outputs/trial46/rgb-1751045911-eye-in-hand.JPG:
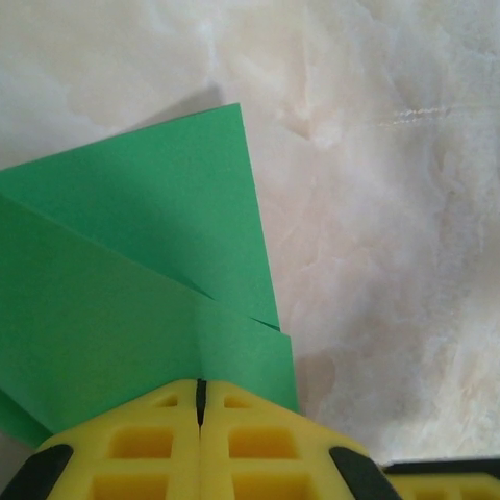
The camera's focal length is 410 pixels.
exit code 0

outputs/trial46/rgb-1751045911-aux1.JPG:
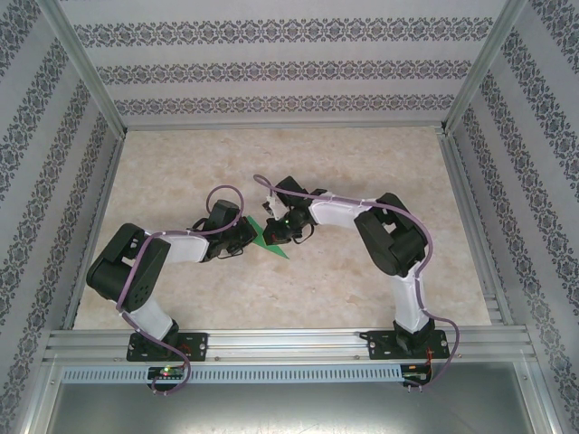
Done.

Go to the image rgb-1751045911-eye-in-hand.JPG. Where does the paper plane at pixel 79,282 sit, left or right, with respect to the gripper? Left.
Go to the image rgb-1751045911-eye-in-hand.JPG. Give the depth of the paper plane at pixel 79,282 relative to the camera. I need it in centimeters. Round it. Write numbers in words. Seven centimetres.
